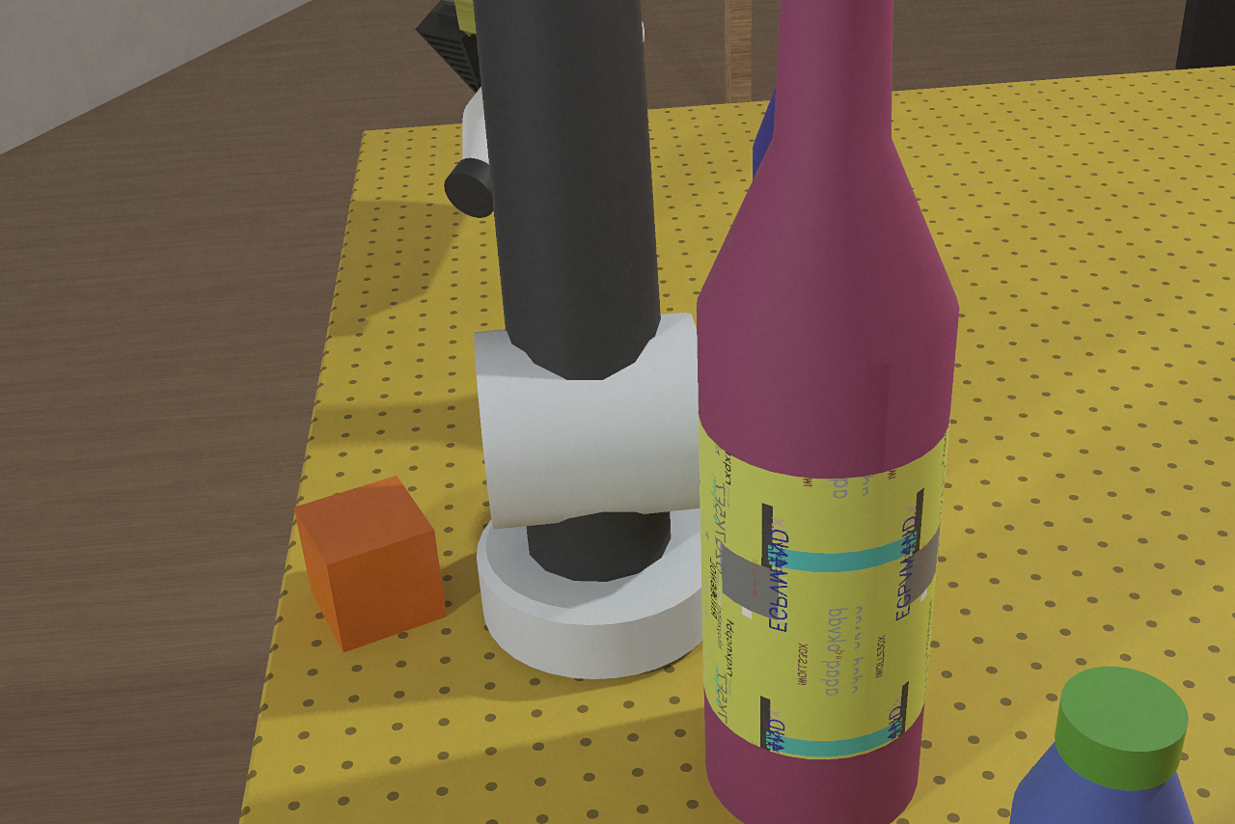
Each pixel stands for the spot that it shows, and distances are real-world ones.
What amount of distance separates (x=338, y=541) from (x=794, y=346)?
250 millimetres

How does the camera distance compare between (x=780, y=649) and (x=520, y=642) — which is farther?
(x=520, y=642)

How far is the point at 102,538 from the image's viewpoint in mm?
2217

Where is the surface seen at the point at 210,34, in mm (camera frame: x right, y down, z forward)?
(-1207, -1121, 4287)

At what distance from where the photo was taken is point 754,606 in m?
0.44

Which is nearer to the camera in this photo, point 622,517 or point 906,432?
point 906,432

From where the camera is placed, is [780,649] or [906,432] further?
[780,649]

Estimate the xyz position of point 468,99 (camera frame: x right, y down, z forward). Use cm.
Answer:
(-39.5, -82.7, 382.6)

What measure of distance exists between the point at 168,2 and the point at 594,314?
3968 millimetres

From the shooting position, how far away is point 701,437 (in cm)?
43.8

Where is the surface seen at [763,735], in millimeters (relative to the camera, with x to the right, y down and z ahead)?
(47, 105, 469)

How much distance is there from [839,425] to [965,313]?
0.43 metres

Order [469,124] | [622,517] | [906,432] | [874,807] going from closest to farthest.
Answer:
[906,432] → [874,807] → [622,517] → [469,124]

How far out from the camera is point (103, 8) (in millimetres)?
3876

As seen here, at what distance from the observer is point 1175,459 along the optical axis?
671 mm

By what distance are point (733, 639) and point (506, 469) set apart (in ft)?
0.36

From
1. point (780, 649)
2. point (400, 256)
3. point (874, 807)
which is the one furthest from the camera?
point (400, 256)

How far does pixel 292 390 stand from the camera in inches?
101.34

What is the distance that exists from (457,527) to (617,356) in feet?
0.55

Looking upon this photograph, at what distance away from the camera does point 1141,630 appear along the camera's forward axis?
0.57 m

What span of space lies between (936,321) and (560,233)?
15.3 cm

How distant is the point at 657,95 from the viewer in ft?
12.43

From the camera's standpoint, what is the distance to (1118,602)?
58.7 centimetres
